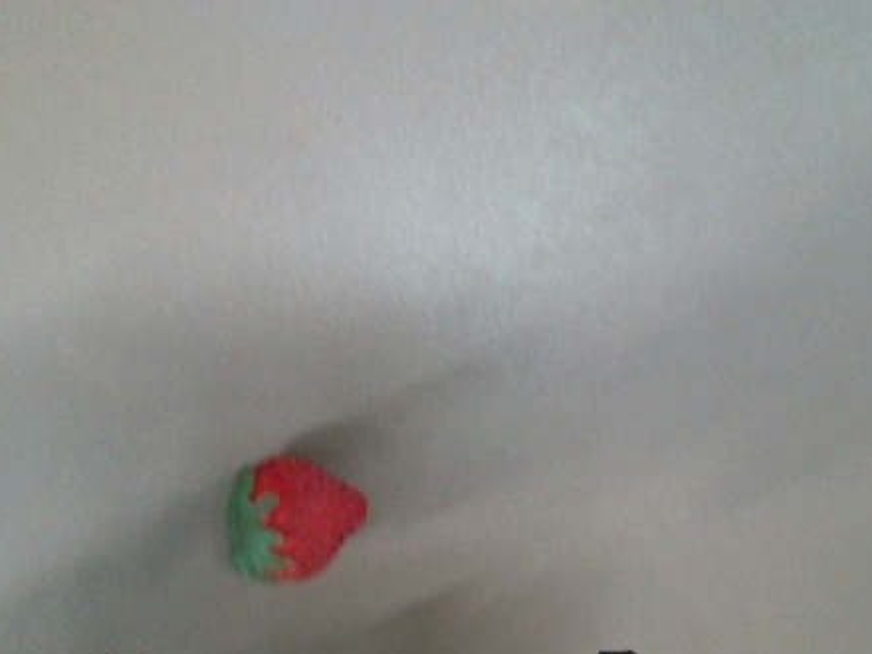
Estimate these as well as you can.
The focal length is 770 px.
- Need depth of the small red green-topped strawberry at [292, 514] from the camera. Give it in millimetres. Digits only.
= 189
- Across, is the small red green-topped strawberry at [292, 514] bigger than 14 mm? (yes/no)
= yes
